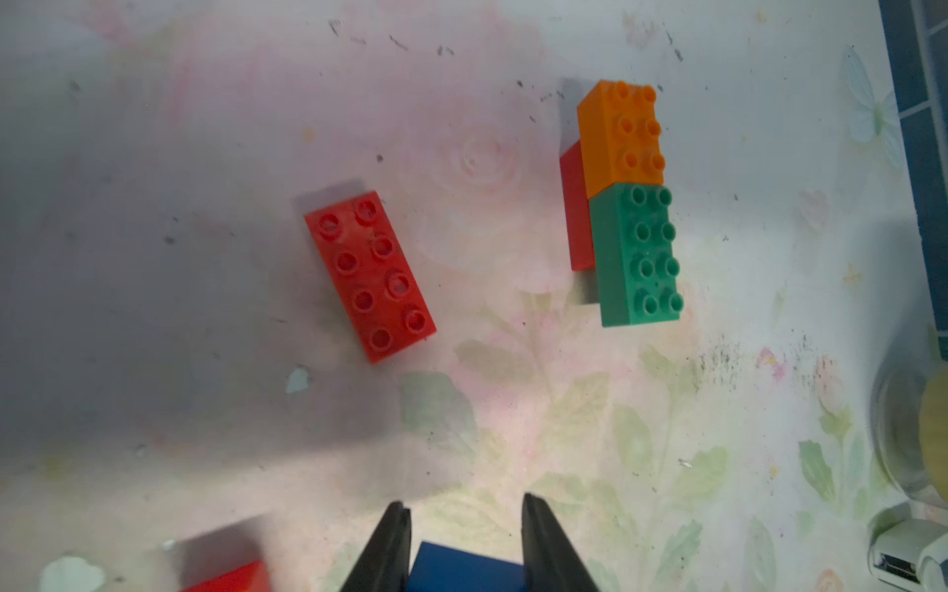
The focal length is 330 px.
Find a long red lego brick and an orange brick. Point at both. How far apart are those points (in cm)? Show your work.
Long red lego brick: pixel (350, 229), depth ~ 13.4 cm
Orange brick: pixel (620, 130), depth ~ 14.9 cm
Difference in the image plane ~ 12.5 cm
Depth difference = 14.9 - 13.4 = 1.5 cm
Straight-line distance = sqrt(difference in the image plane**2 + depth difference**2) = sqrt(12.5**2 + 1.5**2) = 12.6 cm
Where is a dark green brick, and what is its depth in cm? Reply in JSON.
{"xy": [633, 231], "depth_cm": 14.8}
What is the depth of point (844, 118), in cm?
27.5
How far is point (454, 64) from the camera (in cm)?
17.4
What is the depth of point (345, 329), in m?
0.150
